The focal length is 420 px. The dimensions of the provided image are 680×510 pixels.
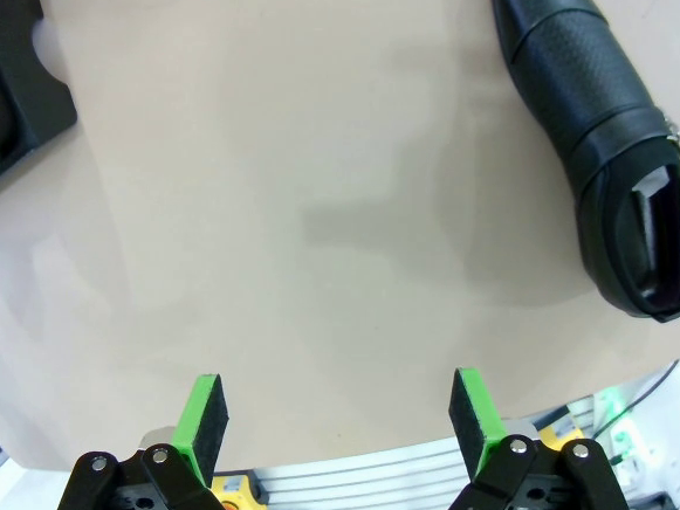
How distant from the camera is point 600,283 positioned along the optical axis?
24.3 cm

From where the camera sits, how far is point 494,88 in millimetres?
273

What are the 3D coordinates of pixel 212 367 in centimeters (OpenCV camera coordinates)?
(-11.9, 10.5, 37.5)

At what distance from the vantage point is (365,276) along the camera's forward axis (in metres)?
0.329

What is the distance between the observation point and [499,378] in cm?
34.6

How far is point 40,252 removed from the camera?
360mm

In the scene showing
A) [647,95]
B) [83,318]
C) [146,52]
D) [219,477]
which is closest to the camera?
[647,95]

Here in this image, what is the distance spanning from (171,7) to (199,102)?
84 mm

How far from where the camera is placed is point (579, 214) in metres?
0.241

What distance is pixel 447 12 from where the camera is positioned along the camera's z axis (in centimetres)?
25.9

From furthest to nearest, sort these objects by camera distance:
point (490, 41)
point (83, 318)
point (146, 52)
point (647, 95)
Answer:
point (83, 318) → point (146, 52) → point (490, 41) → point (647, 95)

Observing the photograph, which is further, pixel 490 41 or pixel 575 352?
pixel 575 352

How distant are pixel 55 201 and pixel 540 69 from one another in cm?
41.5

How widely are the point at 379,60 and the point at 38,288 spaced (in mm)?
403

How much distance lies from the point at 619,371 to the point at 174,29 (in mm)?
488

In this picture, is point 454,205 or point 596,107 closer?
point 596,107

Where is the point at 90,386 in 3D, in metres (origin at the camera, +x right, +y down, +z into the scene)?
(-0.282, 0.149, 0.409)

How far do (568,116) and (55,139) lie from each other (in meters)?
0.410

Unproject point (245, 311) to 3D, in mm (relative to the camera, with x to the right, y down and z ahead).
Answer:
(-80, 48, 352)

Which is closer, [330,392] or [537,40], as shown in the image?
[537,40]

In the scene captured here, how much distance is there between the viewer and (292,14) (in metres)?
0.271

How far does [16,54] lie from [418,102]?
317mm

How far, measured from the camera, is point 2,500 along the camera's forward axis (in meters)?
1.077
